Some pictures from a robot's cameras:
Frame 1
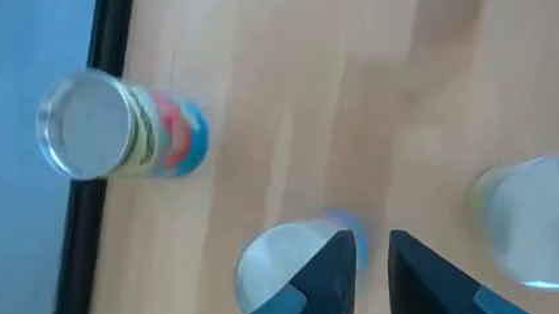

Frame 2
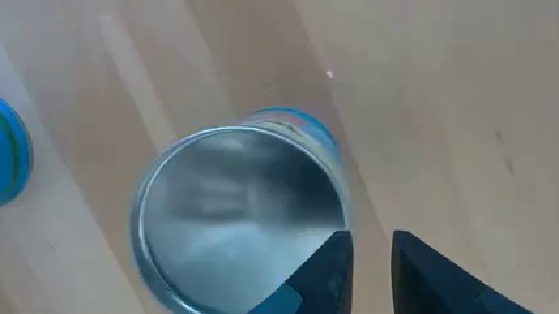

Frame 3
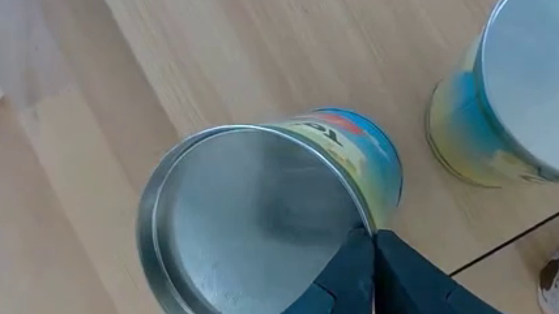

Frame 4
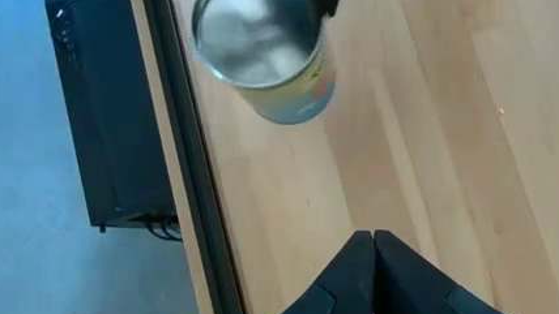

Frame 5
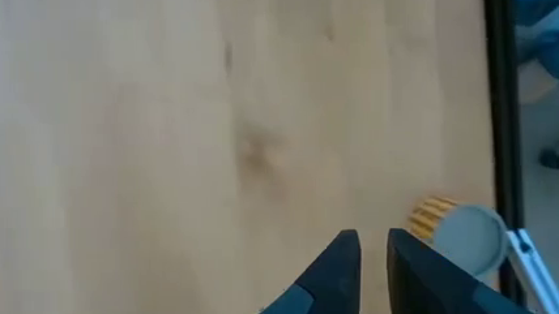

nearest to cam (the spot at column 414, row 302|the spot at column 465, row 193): spot at column 414, row 302
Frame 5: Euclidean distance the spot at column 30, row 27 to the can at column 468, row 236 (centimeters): 38.4
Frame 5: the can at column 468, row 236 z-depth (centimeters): 32.1
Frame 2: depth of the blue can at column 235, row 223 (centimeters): 13.7
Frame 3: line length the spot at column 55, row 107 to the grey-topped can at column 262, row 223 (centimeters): 22.5
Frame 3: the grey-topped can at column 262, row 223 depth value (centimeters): 12.9
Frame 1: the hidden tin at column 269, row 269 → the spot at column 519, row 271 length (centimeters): 13.3
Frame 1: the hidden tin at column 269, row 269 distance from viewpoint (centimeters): 23.8
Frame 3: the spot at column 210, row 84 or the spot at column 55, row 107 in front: spot at column 210, row 84
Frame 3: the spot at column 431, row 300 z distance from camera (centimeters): 6.5
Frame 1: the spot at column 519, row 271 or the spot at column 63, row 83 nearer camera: spot at column 519, row 271
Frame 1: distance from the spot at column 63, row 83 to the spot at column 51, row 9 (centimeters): 139.8
